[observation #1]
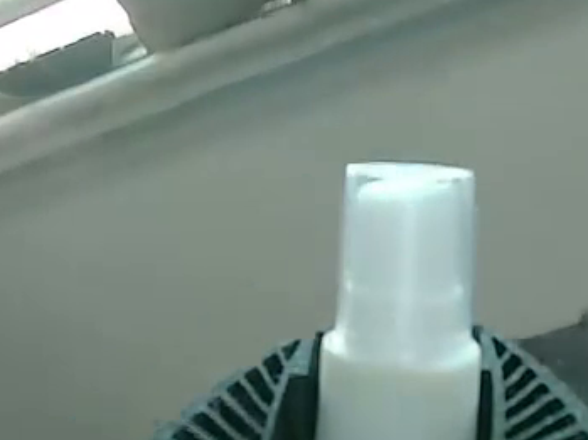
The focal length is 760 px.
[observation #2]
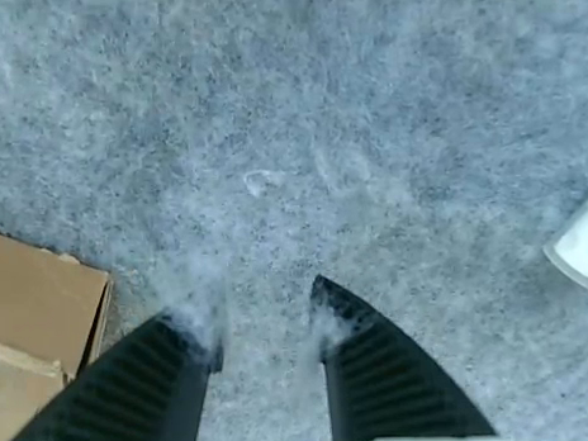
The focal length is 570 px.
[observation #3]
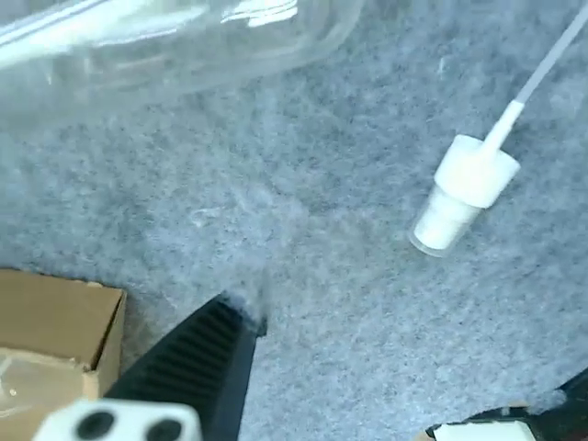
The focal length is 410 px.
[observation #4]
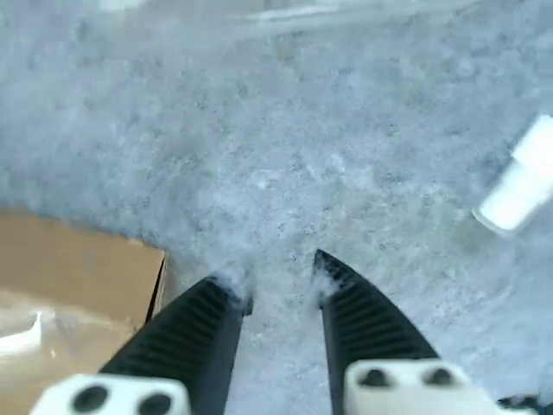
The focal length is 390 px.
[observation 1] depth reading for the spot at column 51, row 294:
21.6 inches
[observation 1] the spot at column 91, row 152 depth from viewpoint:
19.3 inches
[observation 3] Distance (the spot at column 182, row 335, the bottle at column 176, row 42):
3.3 inches
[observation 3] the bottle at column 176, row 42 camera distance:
4.8 inches
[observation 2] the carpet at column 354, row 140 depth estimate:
5.6 inches
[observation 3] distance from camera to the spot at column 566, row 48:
5.0 inches
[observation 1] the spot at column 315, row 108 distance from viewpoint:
17.7 inches
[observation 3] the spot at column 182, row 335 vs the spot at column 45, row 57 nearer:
the spot at column 182, row 335
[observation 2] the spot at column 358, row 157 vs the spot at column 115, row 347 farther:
the spot at column 358, row 157
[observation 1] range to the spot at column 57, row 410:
23.7 inches
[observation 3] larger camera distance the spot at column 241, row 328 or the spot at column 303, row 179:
the spot at column 303, row 179
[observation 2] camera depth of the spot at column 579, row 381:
7.7 inches
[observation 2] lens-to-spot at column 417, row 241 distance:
6.3 inches
